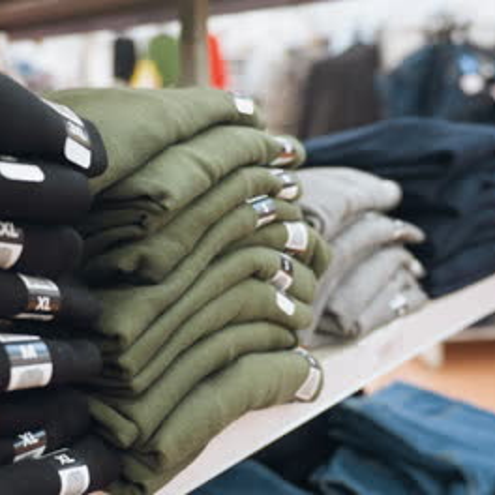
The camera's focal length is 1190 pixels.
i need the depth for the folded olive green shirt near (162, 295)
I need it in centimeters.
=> I'd say 108.6 cm.
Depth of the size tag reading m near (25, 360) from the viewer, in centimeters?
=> Roughly 94.6 cm.
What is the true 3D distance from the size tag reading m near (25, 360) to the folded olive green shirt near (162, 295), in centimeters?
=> Best guess: 18.4 cm.
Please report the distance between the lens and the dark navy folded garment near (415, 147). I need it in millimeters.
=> Roughly 1711 mm.
